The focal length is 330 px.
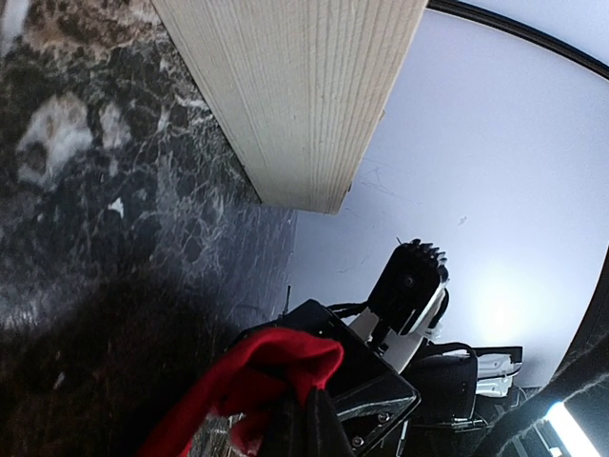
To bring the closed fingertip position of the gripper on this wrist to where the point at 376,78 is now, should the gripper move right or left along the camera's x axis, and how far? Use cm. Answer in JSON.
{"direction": "right", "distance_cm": 1.7}

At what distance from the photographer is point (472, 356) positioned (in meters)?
0.228

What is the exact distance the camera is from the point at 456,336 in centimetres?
77.5

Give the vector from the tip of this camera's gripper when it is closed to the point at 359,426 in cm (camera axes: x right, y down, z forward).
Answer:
(3.4, 6.1, 7.2)

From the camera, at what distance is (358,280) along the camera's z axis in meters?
0.764

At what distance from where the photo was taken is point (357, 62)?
0.216ft

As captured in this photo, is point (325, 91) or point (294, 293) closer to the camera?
point (325, 91)

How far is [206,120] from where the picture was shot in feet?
0.326

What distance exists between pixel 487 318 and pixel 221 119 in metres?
0.891

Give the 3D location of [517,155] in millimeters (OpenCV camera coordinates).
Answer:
(538, -181, 658)

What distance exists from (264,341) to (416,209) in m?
0.696

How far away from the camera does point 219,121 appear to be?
0.354ft

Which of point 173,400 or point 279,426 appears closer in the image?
point 279,426

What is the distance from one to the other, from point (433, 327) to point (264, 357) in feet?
0.489

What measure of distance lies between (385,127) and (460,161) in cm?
19.3

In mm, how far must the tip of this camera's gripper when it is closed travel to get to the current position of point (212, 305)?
66

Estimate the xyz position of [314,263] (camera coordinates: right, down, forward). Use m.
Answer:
(0.042, 0.078, 0.765)

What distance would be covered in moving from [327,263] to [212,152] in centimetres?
66.7

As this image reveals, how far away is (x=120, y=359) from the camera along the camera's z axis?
0.065 metres

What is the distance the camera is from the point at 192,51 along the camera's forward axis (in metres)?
0.069

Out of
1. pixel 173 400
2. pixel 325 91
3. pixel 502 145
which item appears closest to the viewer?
pixel 325 91

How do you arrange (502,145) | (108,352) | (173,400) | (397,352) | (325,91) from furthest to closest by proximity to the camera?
1. (502,145)
2. (397,352)
3. (173,400)
4. (325,91)
5. (108,352)

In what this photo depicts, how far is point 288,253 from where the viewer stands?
0.560 m

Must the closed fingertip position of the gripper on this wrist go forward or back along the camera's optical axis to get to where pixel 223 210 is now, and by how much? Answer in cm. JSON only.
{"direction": "forward", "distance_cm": 4.7}

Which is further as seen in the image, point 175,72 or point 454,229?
point 454,229

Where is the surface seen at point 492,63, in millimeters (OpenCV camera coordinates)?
(472, -400, 619)

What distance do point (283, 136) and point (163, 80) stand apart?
5.3cm
